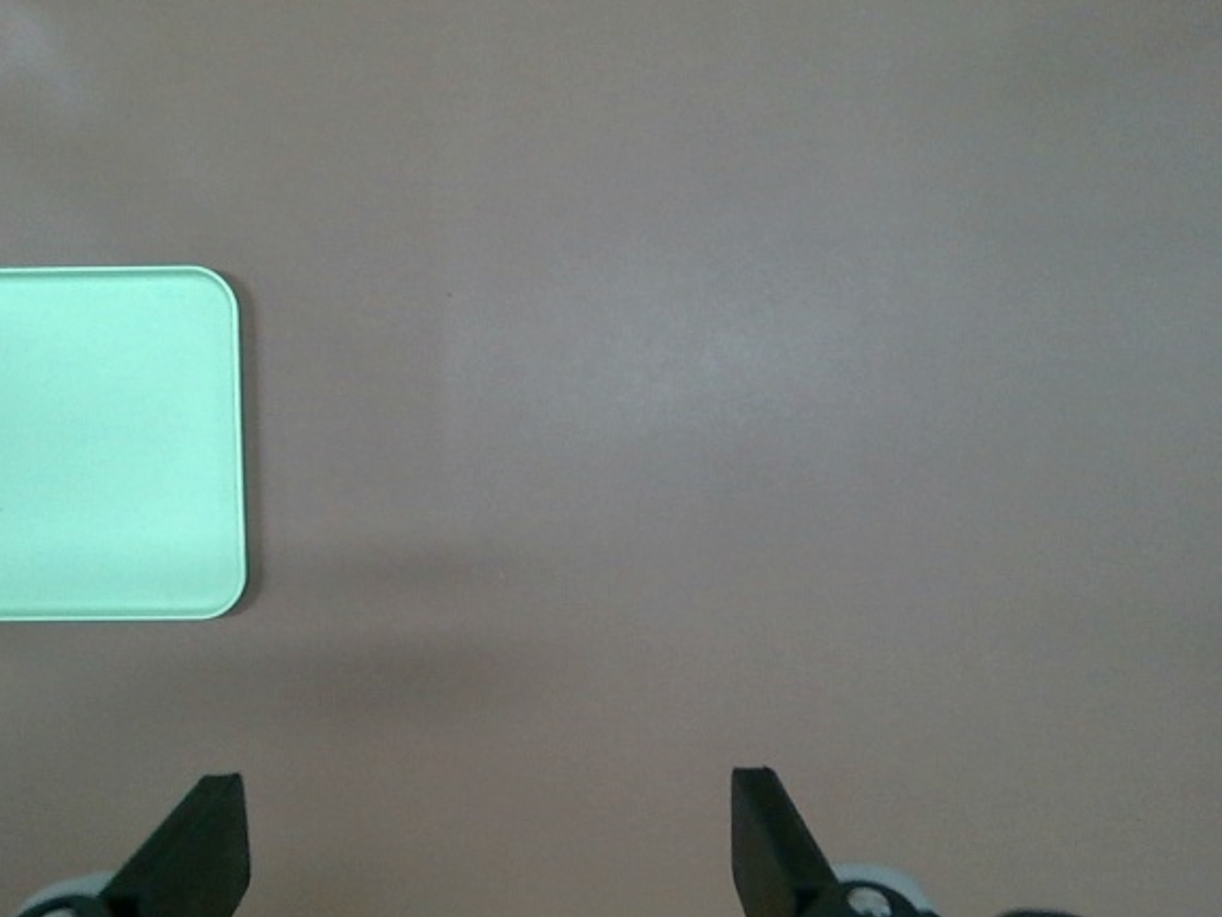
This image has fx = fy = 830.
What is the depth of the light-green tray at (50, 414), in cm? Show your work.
Actual span ~ 27.1 cm
Edge pixels: (47, 268), (51, 620)
Span in the image = sqrt((51 - 47)**2 + (620 - 268)**2) = 352 px
Depth = focal length * actual span / span in the image = 830 * 27.1 / 352 = 63.9 cm
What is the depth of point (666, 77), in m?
0.614
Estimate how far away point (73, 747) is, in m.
0.647
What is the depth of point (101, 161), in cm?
61.8
